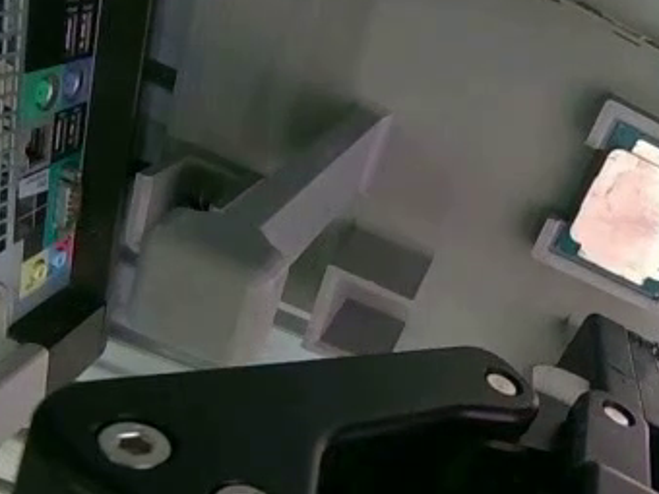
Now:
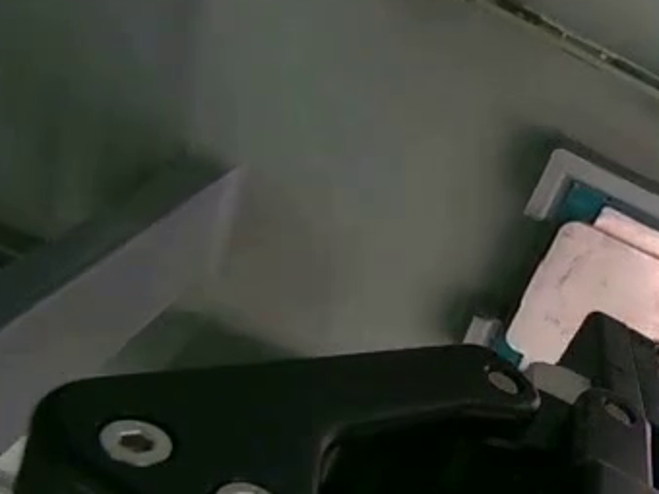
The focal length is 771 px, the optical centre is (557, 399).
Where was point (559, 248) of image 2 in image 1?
[607, 168]
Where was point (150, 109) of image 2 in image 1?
[332, 74]
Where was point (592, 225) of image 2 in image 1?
[630, 152]
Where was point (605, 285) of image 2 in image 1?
[638, 194]
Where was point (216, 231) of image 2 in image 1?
[370, 159]
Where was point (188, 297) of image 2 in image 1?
[344, 209]
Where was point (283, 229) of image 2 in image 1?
[416, 159]
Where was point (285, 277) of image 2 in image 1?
[414, 194]
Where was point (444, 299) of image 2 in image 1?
[523, 209]
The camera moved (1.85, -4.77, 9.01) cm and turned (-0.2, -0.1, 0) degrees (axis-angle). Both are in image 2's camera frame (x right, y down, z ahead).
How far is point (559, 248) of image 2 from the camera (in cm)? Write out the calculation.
In image 1: (607, 168)
Lens distortion: small
Corrected for the turn = (607, 168) rotated by (0.2, 0.1, 0) degrees = (608, 165)
Disparity in y = 165 − 248 = -83 px
Pixels from centre = 165 − 399 = -234 px
Depth = (focal length × move down − pixels from centre × move ahead) / disparity = (771 × (-4.77) − (-234) × 9.01) / (-83) = (-3677.67 − (-2108.34)) / (-83) = -1569.33 / (-83) = 18.9 cm
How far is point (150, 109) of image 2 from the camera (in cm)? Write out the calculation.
In image 1: (332, 74)
Lens distortion: small
Corrected for the turn = (332, 74) rotated by (0.2, 0.1, 0) degrees = (333, 71)
Disparity in x = 333 − 150 = 183 px
Pixels from centre = 333 − 557 = -224 px
Depth = (focal length × move right − pixels from centre × move ahead) / disparity = (771 × 1.85 − (-224) × 9.01) / 183 = (1426.35 − (-2018.24)) / 183 = 3444.59 / 183 = 18.8 cm
